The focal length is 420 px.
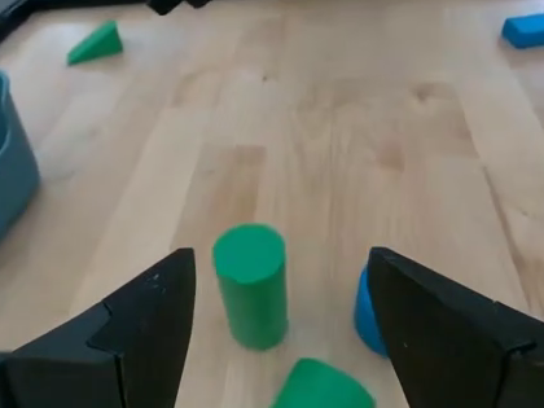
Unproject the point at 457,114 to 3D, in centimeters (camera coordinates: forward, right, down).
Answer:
(31.1, 13.3, -6.4)

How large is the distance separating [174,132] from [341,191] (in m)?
0.14

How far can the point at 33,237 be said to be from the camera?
0.853ft

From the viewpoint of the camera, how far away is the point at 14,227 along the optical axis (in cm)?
26.7

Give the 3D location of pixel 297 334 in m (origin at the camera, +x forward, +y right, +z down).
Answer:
(0.205, 0.012, 0.063)

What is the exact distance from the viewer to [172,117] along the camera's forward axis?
0.34 metres

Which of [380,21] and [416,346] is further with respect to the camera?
[380,21]

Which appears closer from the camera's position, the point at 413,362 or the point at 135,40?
the point at 413,362

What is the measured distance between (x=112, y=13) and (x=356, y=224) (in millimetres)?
432

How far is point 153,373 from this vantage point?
0.237 feet

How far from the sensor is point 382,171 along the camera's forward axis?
0.28m

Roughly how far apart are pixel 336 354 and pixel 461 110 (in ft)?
0.69

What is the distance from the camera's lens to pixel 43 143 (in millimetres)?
330

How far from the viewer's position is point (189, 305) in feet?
0.31

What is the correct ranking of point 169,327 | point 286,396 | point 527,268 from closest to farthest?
1. point 169,327
2. point 286,396
3. point 527,268

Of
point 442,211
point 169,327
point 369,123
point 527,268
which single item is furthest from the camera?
point 369,123

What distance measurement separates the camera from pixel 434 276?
9.0 centimetres

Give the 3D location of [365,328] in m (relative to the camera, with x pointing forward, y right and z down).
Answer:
(0.193, 0.042, 0.056)

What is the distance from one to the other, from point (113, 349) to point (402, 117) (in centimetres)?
29.4

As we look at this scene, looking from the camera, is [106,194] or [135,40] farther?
[135,40]

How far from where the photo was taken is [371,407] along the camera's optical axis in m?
0.17

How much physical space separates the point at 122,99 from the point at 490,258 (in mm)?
308

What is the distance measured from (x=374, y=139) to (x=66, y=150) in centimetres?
23.5
